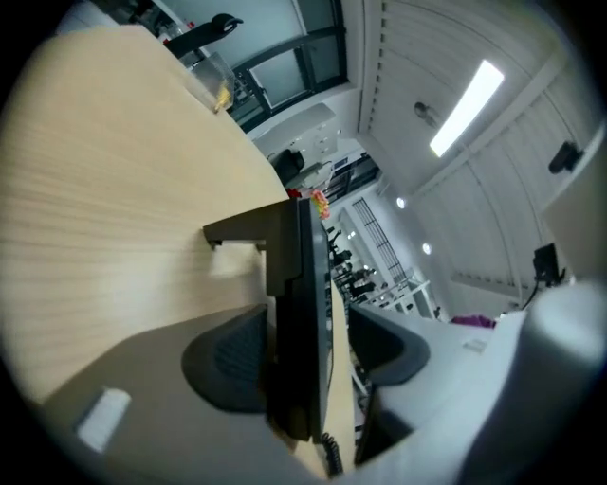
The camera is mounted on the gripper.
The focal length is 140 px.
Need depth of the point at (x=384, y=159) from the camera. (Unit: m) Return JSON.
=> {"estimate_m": 2.48}
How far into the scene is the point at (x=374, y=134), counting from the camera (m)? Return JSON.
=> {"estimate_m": 2.45}
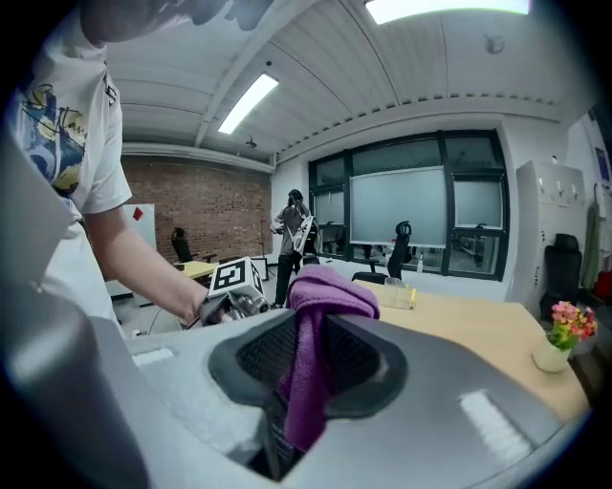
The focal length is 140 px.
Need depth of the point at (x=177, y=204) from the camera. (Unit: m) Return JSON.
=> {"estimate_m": 1.98}
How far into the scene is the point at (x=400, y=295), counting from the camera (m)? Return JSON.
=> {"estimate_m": 0.55}
